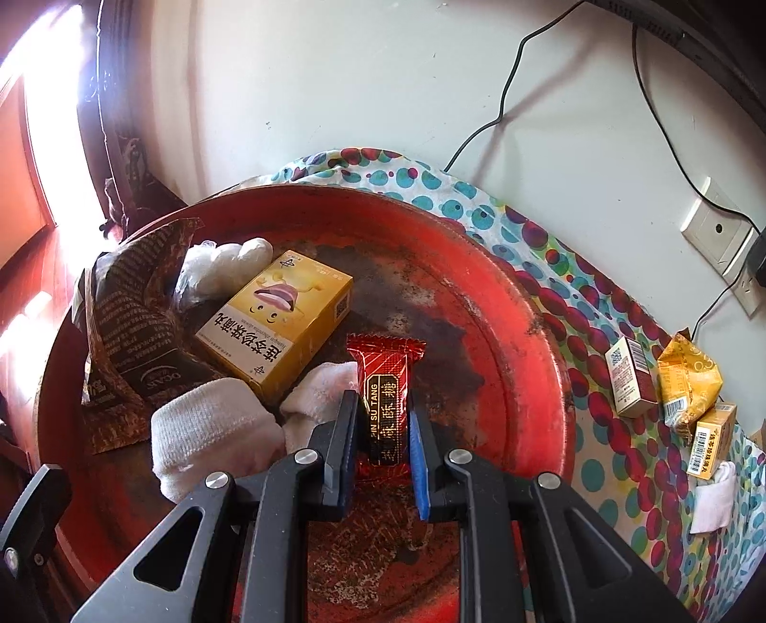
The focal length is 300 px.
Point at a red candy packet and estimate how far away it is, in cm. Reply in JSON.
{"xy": [384, 358], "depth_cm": 12.2}
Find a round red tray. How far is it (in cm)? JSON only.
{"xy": [490, 377], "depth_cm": 18.0}
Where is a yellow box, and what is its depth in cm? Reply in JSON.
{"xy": [277, 321], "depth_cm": 14.7}
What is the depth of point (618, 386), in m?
0.180
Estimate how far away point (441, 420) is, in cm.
15.9
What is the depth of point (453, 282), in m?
0.229
